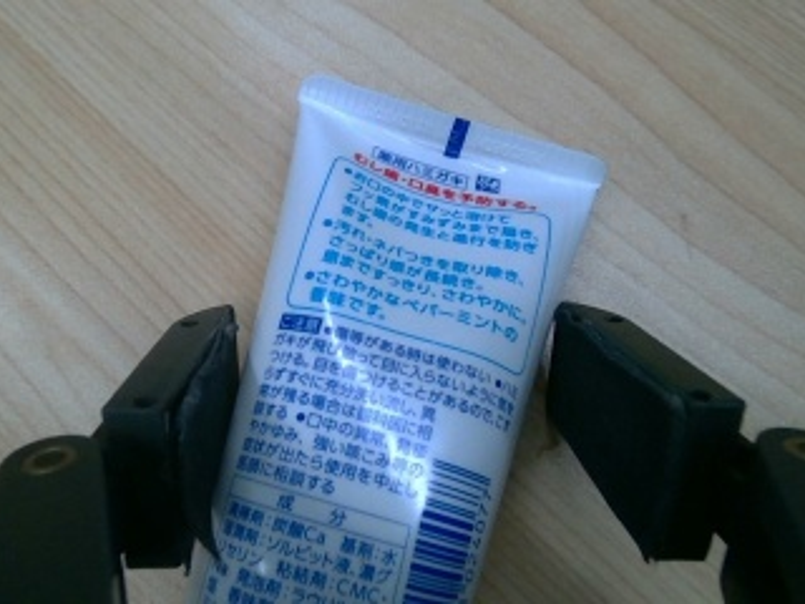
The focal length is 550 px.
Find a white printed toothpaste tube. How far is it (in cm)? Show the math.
Location: (436, 210)
Endpoints: (252, 337), (527, 397)
Size in the image = sqrt((527 - 252)^2 + (397 - 337)^2) = 281 px
Real size ≈ 4.6 cm
Depth = focal length * real size / size in the image = 550 * 4.6 / 281 = 9.0 cm
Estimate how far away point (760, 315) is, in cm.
11.0
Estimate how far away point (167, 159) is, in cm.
11.5
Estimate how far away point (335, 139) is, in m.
0.104
